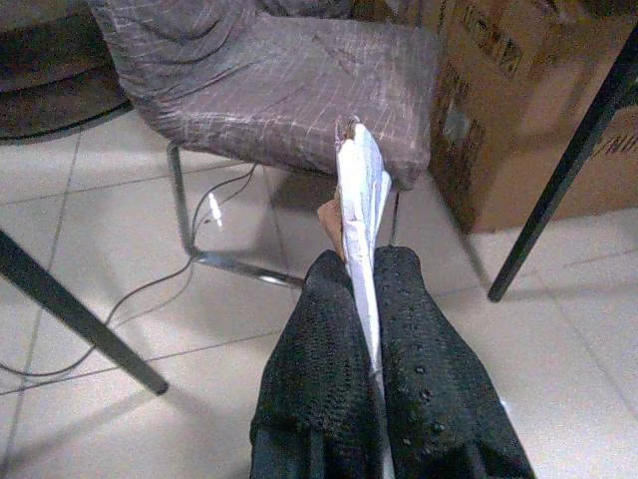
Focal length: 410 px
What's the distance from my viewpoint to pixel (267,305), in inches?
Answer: Estimated at 36.0 inches.
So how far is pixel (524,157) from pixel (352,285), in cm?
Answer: I get 87.6 centimeters.
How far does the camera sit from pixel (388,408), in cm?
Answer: Around 5.9 centimeters.
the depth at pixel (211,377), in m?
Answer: Depth: 0.818 meters.
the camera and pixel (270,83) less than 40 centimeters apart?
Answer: No.
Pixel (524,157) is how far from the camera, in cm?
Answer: Estimated at 82.9 centimeters.
